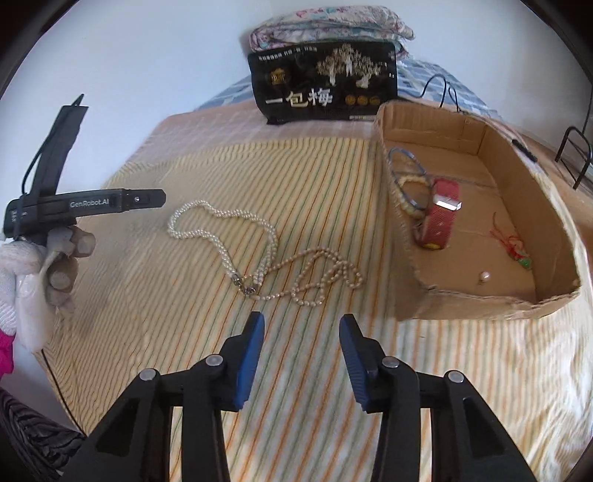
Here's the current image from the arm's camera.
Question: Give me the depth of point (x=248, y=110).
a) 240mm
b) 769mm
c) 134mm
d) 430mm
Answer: d) 430mm

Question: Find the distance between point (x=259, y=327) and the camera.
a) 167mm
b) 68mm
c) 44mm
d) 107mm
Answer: d) 107mm

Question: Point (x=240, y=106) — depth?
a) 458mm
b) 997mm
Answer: a) 458mm

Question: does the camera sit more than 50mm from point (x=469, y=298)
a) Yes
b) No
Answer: a) Yes

